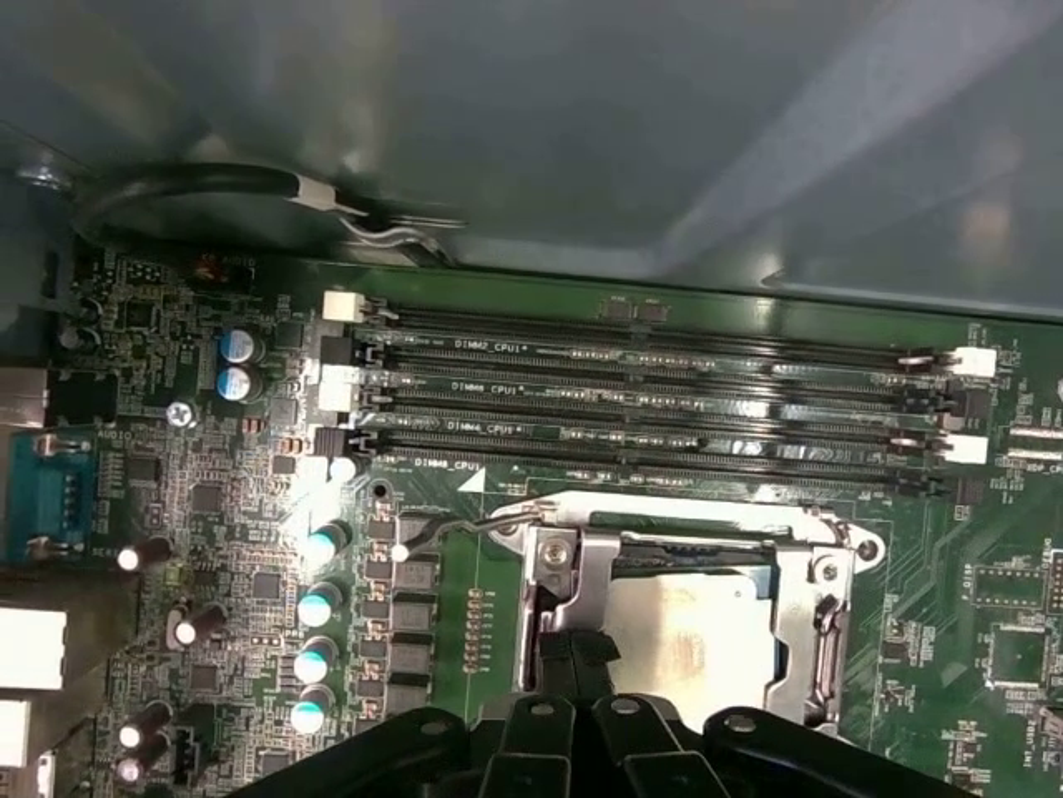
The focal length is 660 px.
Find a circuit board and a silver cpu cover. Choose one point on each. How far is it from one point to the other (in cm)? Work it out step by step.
Circuit board: pixel (954, 672), depth ≈ 17.3 cm
Silver cpu cover: pixel (721, 602), depth ≈ 16.2 cm
Gap across the image ≈ 7.0 cm
Depth gap = 17.3 - 16.2 = 1.1 cm
Total distance = √(gap across the image² + depth gap²) = √(7.0² + 1.1²) = 7.1 cm
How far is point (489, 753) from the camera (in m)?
0.10
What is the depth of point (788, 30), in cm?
6.2
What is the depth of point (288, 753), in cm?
16.6
